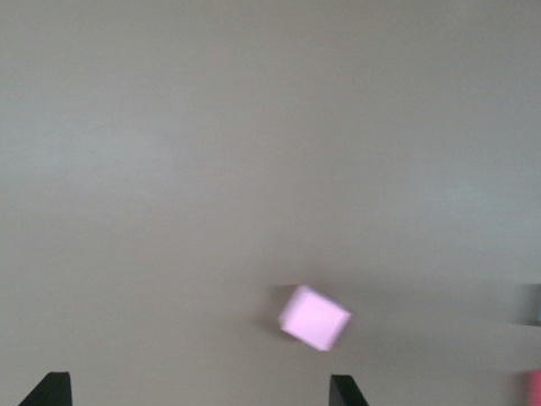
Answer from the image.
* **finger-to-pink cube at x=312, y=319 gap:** 44.3 cm
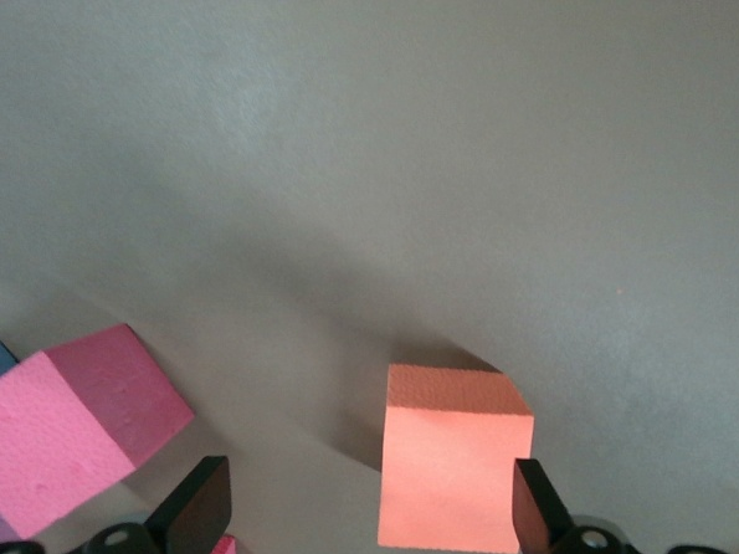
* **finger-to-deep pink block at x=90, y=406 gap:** 12.0 cm
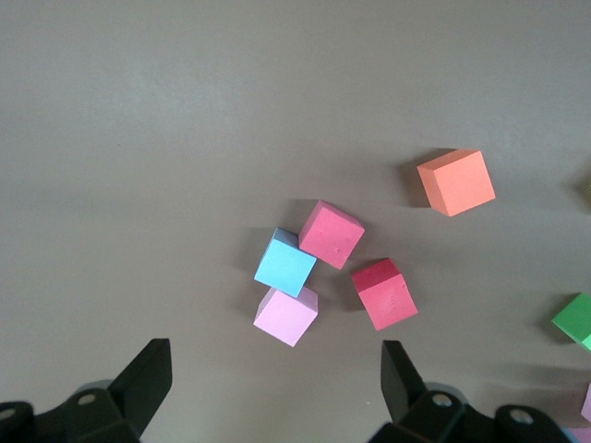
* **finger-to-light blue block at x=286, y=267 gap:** 28.3 cm
